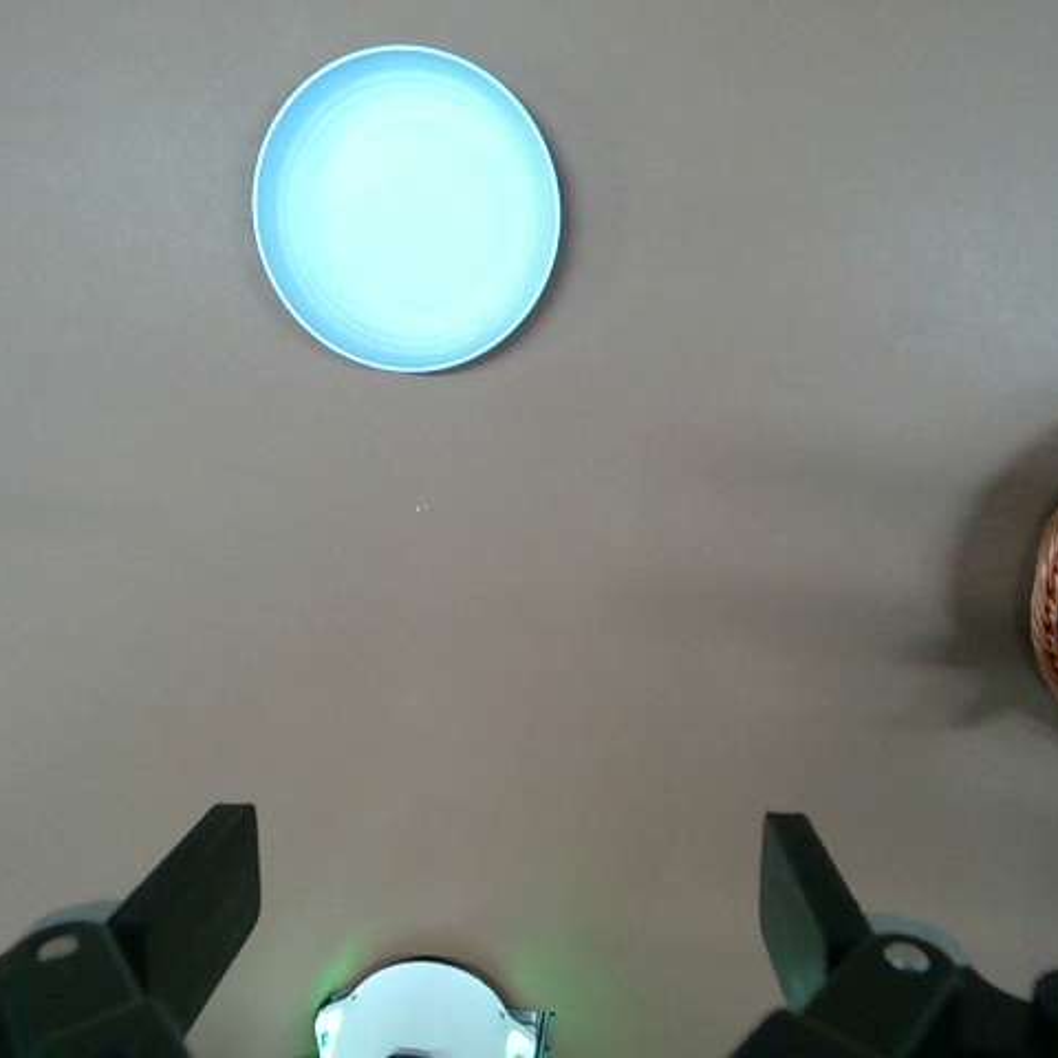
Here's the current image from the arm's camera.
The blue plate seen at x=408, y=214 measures 7.7 in across.
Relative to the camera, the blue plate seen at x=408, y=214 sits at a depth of 21.9 in.
